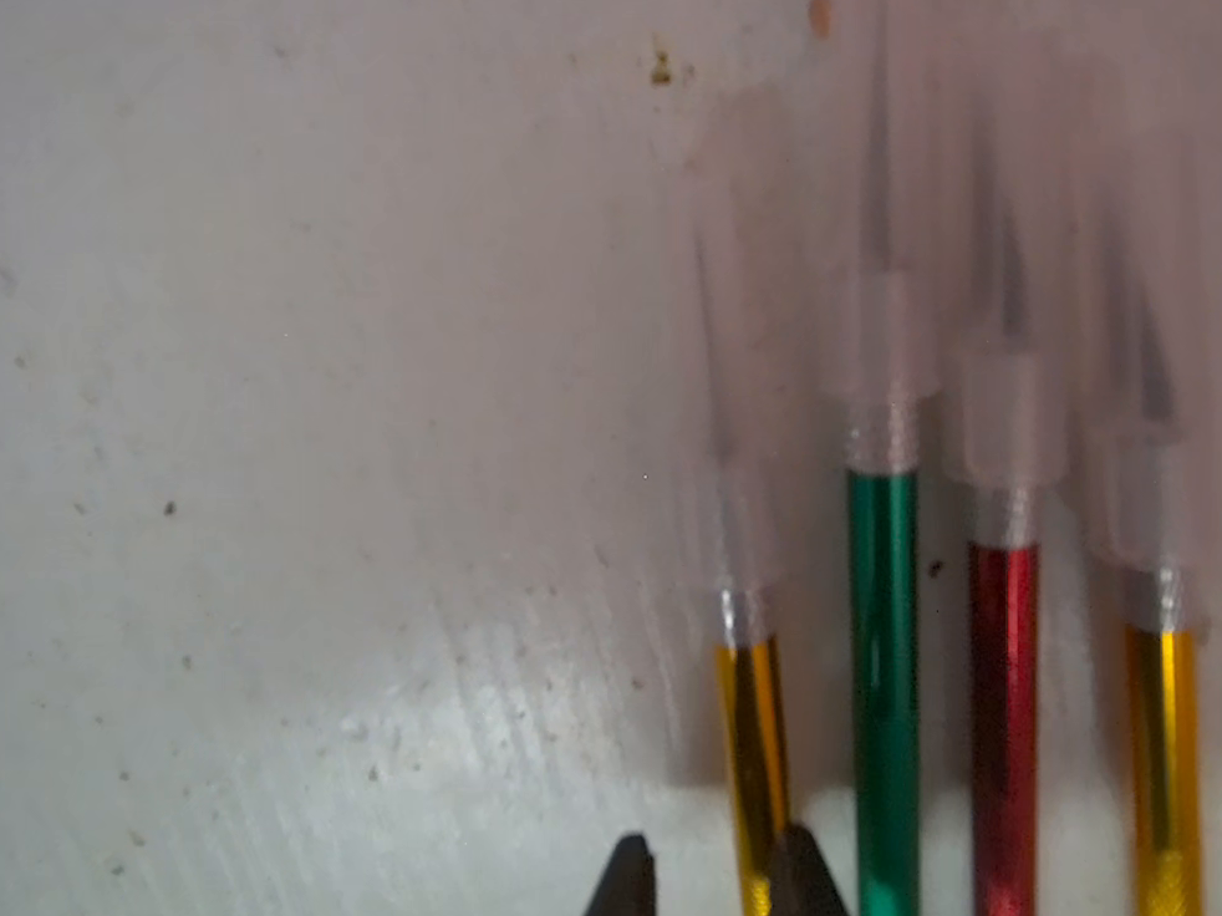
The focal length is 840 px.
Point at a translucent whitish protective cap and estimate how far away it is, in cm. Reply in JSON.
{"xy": [724, 492], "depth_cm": 10.2}
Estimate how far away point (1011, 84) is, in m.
0.09
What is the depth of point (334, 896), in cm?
12.0
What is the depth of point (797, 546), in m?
0.10
